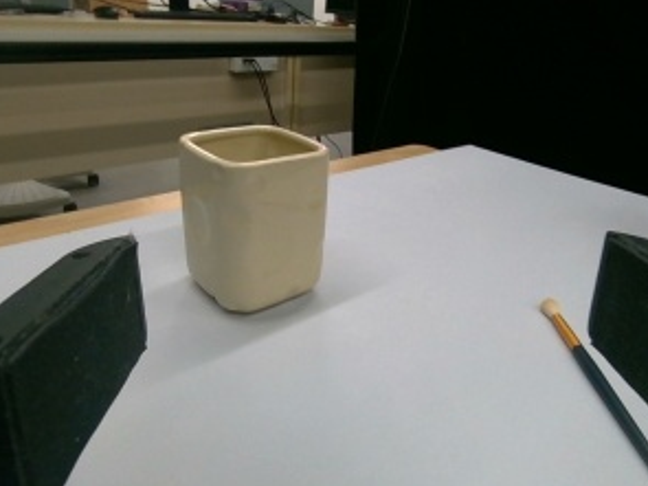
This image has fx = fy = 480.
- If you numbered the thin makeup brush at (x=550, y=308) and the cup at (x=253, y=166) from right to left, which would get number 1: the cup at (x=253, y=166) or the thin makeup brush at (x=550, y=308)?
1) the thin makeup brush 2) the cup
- 1
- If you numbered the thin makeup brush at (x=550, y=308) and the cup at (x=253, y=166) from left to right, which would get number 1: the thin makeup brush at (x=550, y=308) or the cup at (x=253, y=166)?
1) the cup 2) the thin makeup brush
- 1
